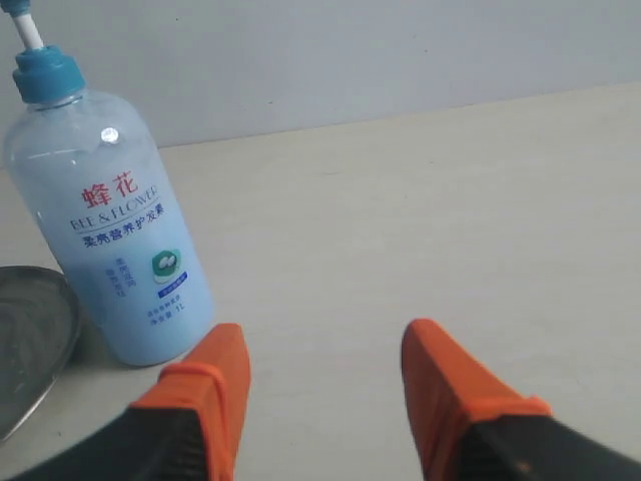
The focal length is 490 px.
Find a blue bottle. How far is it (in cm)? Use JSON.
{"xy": [111, 230], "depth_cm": 29.9}
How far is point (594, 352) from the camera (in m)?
0.329
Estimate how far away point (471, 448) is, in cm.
7.9
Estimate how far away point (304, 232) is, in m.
0.492
